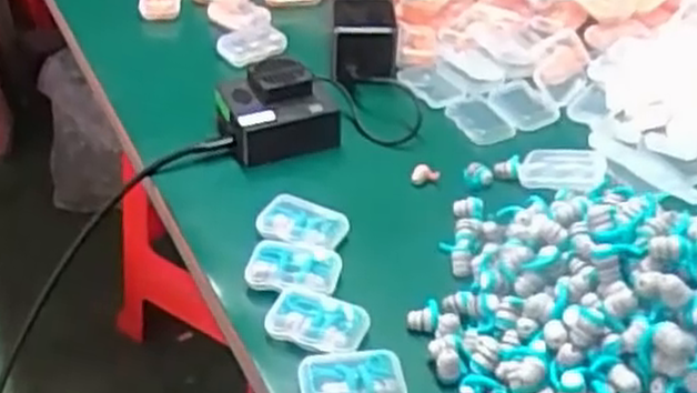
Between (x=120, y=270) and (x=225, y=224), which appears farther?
(x=120, y=270)

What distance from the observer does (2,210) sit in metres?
2.12

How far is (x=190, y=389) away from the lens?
4.560 ft

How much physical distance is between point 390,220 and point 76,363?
0.99 metres

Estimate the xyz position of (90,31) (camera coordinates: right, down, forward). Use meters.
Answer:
(-0.245, -0.156, 0.819)

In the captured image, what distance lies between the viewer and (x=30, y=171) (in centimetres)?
213.4

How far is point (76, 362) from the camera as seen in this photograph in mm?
1441

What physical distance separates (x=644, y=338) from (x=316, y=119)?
288 millimetres

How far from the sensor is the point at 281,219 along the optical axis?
0.56 metres

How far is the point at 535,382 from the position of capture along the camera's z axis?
0.45 metres

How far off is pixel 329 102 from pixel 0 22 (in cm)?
185.1

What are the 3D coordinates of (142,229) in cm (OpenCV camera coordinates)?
(-33.9, 5.4, 141.8)

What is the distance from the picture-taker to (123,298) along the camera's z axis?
1456 millimetres

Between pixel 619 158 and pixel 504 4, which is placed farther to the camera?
pixel 504 4

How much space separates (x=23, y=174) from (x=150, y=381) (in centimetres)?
94.0

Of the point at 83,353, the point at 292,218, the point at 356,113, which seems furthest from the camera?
the point at 83,353

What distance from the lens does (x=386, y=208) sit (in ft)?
2.05

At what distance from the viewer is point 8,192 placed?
214.1 centimetres

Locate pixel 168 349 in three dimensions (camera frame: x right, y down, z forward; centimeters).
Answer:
(-30.2, 25.5, 143.6)

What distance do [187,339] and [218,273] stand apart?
3.079ft

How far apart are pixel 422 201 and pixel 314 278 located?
0.13 metres

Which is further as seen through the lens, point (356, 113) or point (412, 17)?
point (412, 17)

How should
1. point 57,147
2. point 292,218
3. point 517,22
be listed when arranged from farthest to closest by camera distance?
point 57,147 > point 517,22 > point 292,218
